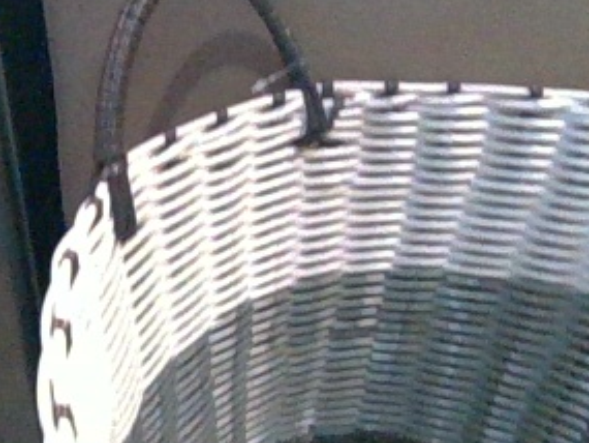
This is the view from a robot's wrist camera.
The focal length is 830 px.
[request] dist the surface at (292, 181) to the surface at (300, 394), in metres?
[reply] 0.123 metres.
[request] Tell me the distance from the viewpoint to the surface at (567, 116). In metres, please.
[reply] 0.333 metres.
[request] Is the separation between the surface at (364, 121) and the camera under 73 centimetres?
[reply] Yes.
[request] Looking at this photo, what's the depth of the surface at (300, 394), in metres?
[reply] 0.413 metres.
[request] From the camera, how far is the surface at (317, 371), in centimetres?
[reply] 41.1 centimetres.
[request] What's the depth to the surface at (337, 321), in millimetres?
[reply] 398 millimetres.
